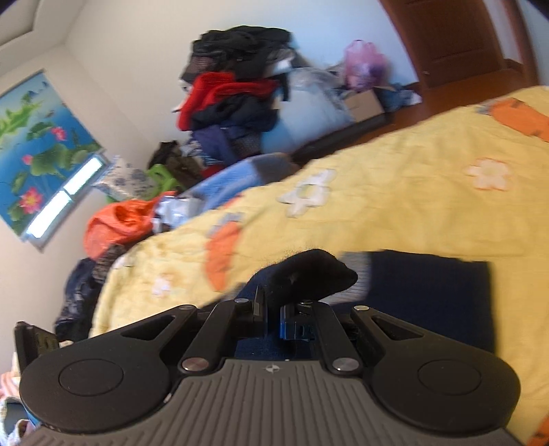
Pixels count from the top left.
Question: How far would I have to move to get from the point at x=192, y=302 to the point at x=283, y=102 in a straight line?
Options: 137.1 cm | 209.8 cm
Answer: 137.1 cm

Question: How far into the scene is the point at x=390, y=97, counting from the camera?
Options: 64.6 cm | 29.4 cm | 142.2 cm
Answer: 142.2 cm

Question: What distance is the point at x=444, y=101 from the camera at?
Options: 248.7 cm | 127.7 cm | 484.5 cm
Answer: 127.7 cm

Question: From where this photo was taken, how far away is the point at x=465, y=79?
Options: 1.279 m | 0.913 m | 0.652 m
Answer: 1.279 m

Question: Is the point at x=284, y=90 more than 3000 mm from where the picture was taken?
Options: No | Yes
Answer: No

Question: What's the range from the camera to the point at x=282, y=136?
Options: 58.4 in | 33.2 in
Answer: 58.4 in

